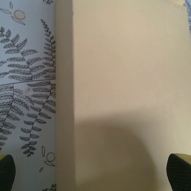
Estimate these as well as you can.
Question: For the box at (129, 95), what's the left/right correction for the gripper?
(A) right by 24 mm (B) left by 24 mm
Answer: A

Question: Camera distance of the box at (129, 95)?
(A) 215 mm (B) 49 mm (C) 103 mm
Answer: C

